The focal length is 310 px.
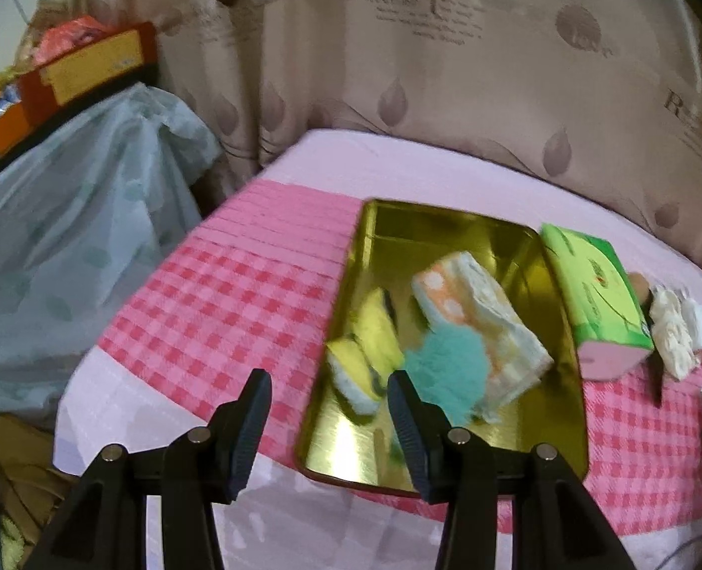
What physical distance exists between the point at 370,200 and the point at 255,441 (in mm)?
233

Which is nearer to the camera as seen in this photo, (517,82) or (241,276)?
(241,276)

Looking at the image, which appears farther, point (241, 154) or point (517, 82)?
point (241, 154)

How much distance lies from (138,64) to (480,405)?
2.859 ft

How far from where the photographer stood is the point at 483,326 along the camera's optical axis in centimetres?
20.3

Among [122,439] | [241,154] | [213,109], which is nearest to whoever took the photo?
[122,439]

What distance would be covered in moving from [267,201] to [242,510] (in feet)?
1.080

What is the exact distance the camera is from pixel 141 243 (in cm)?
55.9

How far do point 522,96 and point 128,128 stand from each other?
75.7 cm

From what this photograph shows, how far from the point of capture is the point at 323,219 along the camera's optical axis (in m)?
0.335

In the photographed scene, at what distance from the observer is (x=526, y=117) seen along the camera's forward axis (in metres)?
0.369

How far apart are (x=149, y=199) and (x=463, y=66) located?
67.1cm

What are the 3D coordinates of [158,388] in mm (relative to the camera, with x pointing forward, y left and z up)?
(195, 149, -81)

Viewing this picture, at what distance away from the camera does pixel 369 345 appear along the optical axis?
0.174 m

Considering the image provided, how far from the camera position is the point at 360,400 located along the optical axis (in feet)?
0.528

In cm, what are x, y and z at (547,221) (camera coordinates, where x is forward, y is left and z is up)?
(35.5, -27.3, 8.9)

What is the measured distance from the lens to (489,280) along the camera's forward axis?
23.3cm

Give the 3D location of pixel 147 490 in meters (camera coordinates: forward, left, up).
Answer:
(0.056, 0.055, -0.057)

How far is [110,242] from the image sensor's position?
1.709 ft

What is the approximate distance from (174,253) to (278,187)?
0.162 meters

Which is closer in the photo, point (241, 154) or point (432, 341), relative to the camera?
point (432, 341)

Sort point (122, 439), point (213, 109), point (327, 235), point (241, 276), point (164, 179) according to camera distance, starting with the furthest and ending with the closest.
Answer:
point (164, 179) → point (213, 109) → point (327, 235) → point (241, 276) → point (122, 439)

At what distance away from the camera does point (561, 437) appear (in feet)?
0.502
